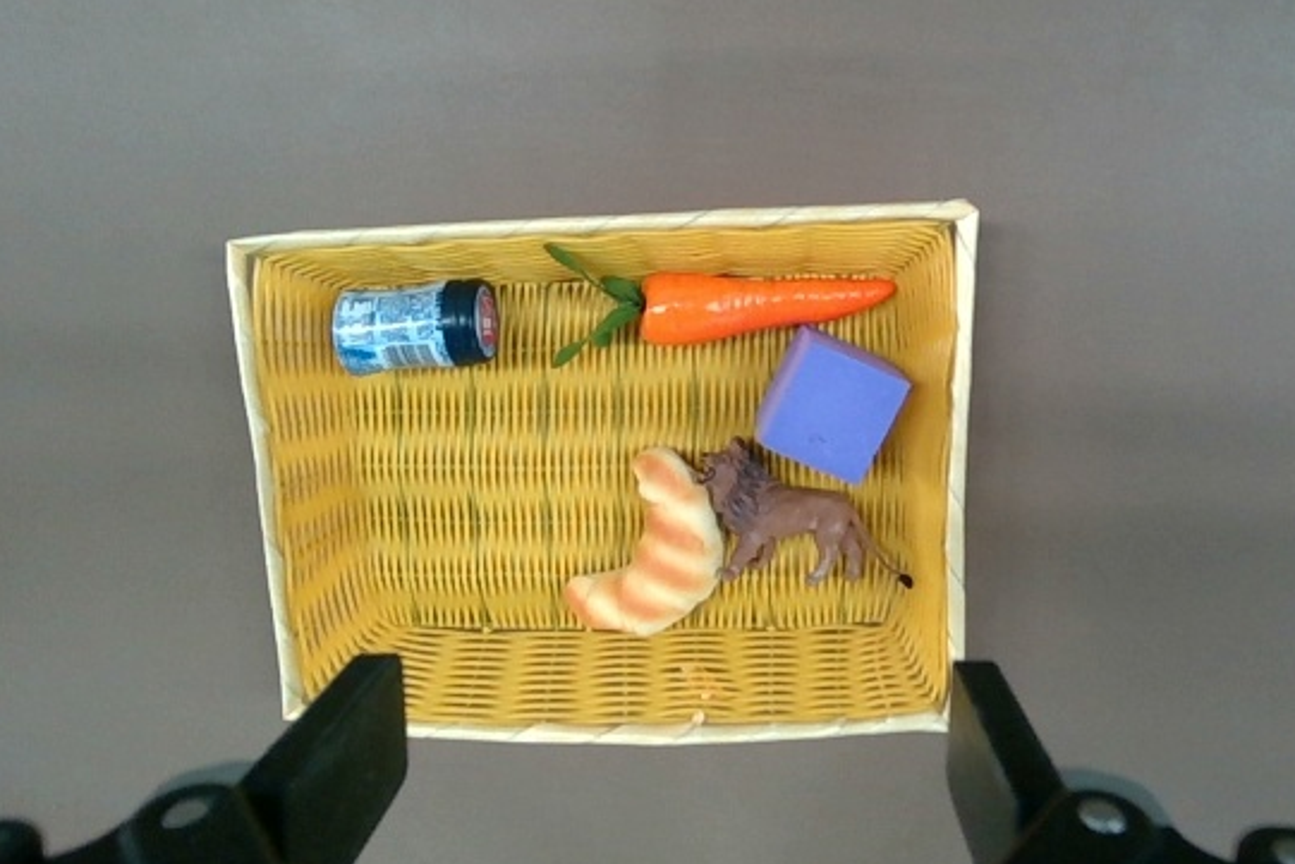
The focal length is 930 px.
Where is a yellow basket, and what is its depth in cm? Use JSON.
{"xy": [278, 532], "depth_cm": 50.9}
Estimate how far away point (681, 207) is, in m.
0.532
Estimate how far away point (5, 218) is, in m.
0.546
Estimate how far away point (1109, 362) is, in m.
0.538
